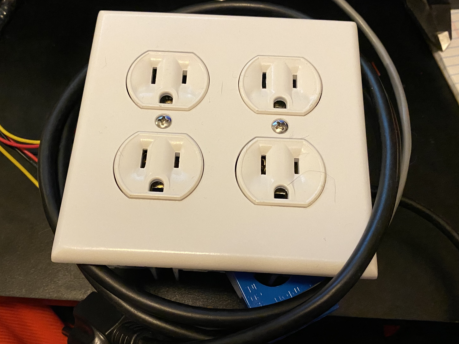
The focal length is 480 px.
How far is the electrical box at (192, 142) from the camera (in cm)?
19.7
